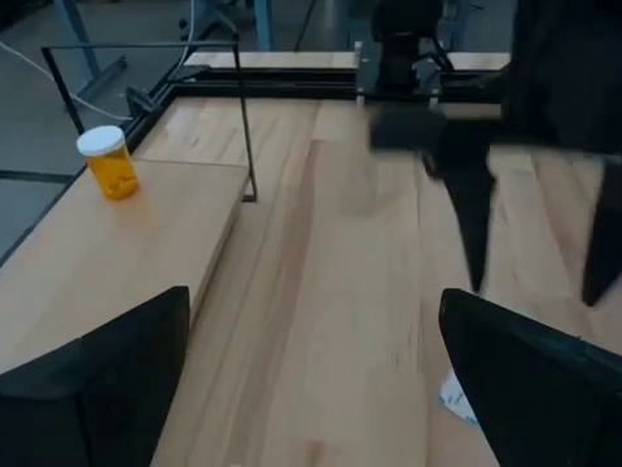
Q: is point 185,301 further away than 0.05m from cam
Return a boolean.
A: true
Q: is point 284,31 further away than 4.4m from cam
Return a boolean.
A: false
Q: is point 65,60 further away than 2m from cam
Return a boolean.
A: true
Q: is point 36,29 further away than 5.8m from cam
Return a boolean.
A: false
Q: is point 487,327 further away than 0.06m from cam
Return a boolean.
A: true
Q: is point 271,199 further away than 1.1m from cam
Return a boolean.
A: false
